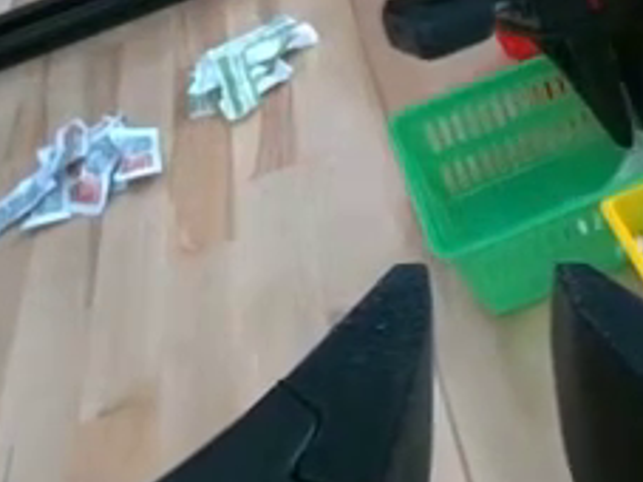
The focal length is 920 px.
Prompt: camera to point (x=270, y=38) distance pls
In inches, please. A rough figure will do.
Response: About 26in from the camera.

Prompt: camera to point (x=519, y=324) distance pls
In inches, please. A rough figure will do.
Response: About 16in from the camera.

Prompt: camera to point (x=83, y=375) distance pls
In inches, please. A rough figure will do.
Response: About 19in from the camera.

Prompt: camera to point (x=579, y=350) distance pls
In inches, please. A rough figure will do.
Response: About 4in from the camera.

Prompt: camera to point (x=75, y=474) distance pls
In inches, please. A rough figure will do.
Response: About 18in from the camera.

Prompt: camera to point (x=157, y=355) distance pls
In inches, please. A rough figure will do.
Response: About 19in from the camera.

